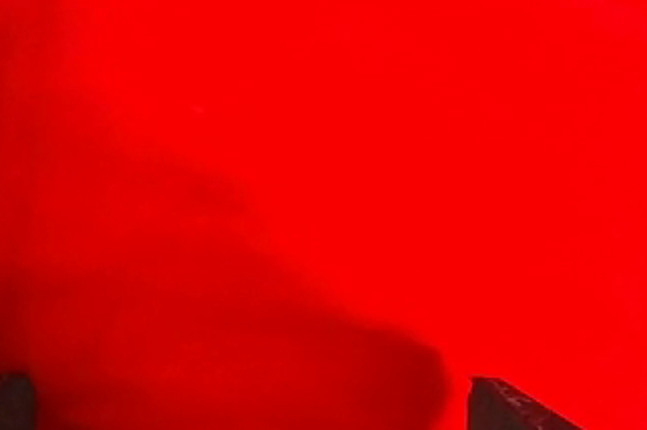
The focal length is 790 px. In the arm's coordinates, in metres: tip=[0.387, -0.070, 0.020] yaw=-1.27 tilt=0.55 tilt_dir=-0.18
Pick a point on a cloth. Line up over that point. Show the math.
Cloth: at (254, 131)
Spot straight below the gripper: (241, 388)
Error right in the picture ≈ 0.004 m
Error up in the picture ≈ 0.048 m
Picture right, in the arm's axes = (cos(yaw), sin(yaw)) = (cos(-1.27), sin(-1.27)) = (0.296, -0.955)
Picture up, in the arm's axes = (-sin(yaw), cos(yaw)) = (0.955, 0.296)
Move = error right · picture right + error up · picture up = 0.004 · (0.296, -0.955) + 0.048 · (0.955, 0.296) = (0.047, 0.010) m
Goal = tip + move = (0.387, -0.070) + (0.047, 0.010) = (0.434, -0.060) m
Distance to move = √(0.047² + 0.010²) = 0.048 m
Already lined up (within 0.02 m)? 0.048 ≥ 0.02, so no
